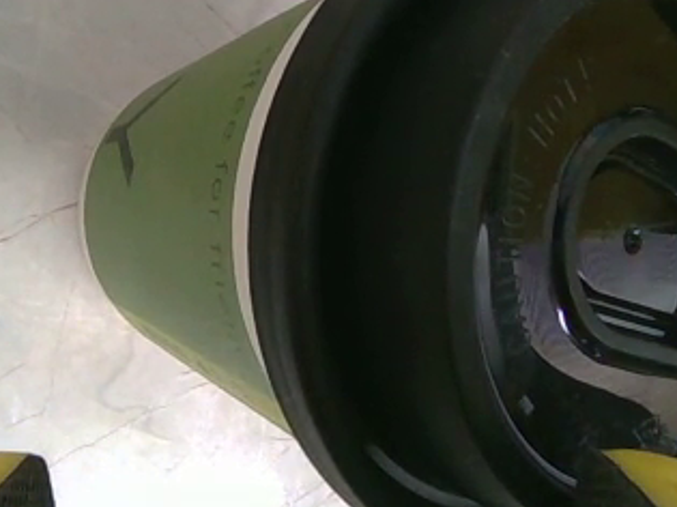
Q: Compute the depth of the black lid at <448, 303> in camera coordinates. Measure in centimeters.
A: Around 8.1 cm
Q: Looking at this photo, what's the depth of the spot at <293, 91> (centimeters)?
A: Around 8.8 cm
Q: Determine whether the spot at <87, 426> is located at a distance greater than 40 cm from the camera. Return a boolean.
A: False
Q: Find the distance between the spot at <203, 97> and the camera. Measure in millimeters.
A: Around 120 mm
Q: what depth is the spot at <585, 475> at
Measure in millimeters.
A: Around 93 mm
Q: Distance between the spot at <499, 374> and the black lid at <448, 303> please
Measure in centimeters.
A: Around 1.2 cm
